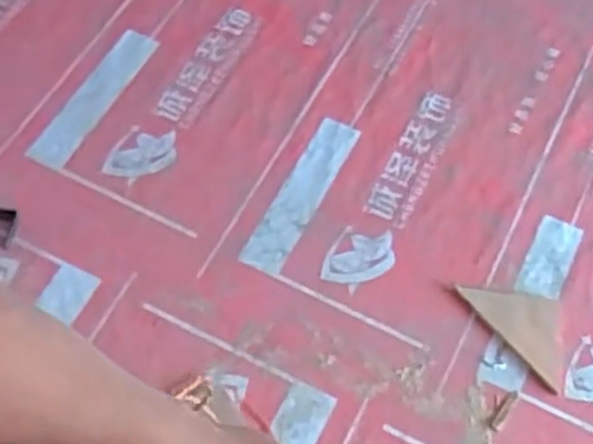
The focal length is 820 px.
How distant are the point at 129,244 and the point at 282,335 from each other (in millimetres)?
356

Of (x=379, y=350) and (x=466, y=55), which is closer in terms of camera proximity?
(x=379, y=350)

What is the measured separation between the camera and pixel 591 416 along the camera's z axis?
1.464m

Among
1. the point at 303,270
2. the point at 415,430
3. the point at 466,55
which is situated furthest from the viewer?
the point at 466,55

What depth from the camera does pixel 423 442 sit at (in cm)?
145.5

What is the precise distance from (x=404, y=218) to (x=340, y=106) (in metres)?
0.295

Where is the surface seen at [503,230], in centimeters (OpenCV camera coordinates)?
(41.4, 1.6, 163.1)

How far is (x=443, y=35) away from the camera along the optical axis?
1872 mm

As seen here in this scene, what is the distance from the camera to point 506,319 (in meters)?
1.539

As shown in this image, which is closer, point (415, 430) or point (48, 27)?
point (415, 430)

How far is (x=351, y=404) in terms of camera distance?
1498 millimetres

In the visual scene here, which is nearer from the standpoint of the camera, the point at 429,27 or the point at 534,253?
the point at 534,253

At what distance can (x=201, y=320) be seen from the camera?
1574 millimetres

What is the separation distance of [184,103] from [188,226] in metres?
0.320

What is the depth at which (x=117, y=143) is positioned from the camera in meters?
1.774

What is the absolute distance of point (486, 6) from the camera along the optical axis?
189.2 cm

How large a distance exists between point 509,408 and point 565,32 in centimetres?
87.3

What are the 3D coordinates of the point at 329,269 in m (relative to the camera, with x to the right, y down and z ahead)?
(0.065, 0.093, 1.618)

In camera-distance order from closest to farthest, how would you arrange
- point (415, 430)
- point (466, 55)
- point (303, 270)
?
1. point (415, 430)
2. point (303, 270)
3. point (466, 55)

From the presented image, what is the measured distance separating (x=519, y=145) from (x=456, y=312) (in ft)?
1.326

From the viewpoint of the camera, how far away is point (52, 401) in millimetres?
415

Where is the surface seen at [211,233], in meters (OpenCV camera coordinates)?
(-0.169, 0.023, 1.644)

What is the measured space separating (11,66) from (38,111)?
16.2 centimetres
